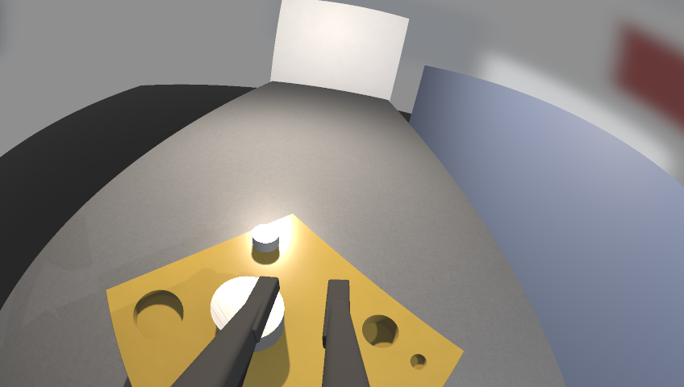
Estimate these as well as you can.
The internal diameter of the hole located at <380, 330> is 25 millimetres.
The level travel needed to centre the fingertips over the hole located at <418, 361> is 78 millimetres.
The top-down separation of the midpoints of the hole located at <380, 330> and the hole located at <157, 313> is 145 millimetres.
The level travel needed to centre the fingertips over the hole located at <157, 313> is 93 millimetres.
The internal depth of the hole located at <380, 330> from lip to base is 12 millimetres.
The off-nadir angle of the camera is 58 degrees.
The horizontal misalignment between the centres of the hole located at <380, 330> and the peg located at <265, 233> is 109 millimetres.
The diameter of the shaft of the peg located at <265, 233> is 22 millimetres.
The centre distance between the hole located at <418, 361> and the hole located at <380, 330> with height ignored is 33 millimetres.
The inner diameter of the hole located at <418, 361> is 11 millimetres.
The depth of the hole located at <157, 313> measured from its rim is 6 millimetres.
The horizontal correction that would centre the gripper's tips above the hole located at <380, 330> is 52 millimetres.
